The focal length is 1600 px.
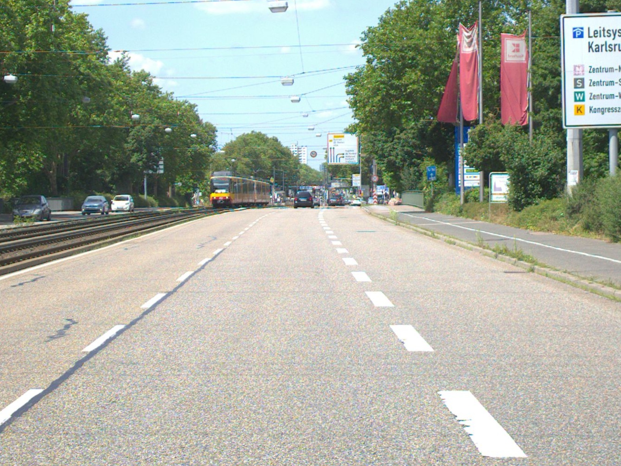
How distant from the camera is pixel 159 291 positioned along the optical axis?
73.2 ft

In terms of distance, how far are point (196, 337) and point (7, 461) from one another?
698cm

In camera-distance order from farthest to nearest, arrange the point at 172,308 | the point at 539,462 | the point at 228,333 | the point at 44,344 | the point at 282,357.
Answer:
the point at 172,308 → the point at 228,333 → the point at 44,344 → the point at 282,357 → the point at 539,462

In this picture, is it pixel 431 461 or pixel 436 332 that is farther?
pixel 436 332

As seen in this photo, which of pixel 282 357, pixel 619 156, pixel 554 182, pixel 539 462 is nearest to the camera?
pixel 539 462

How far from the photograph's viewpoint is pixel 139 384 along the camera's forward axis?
485 inches

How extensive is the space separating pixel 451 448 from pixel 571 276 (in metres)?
17.4

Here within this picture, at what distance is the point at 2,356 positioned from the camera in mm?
14011

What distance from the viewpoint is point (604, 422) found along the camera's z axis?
10299 millimetres

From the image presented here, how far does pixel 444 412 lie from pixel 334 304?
31.4 feet

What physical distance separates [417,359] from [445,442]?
4.71 meters

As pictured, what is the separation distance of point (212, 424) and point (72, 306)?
9773 millimetres

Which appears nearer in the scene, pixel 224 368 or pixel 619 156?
pixel 224 368

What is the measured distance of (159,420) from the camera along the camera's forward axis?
10340 mm

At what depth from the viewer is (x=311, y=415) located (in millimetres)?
10519

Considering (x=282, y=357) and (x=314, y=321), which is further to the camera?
(x=314, y=321)

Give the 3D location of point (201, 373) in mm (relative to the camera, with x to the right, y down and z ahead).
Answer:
(-881, 1125, 12887)

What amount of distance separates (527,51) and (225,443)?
2768 inches

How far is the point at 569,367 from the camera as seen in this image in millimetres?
13300

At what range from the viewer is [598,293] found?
22524 millimetres

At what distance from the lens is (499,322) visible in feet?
57.6

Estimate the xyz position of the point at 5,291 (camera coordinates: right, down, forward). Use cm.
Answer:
(-430, 83, 2252)

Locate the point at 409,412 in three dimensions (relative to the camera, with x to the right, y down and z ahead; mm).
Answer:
(663, 1194, 10742)
